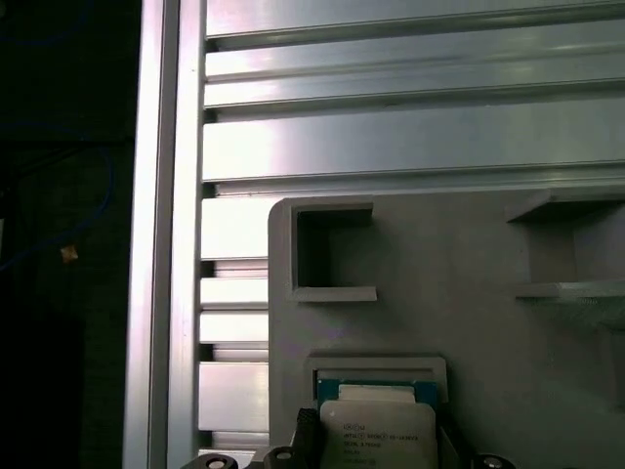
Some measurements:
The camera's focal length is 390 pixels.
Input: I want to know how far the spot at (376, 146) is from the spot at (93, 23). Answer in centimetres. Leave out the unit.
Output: 137.0
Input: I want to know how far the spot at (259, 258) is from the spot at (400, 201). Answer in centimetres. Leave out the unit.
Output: 7.2
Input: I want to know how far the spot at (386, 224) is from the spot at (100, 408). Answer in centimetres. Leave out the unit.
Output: 114.6
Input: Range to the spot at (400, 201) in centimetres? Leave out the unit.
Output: 17.8
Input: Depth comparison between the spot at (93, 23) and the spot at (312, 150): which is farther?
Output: spot at (93, 23)
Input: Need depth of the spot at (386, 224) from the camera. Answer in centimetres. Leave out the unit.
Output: 17.7
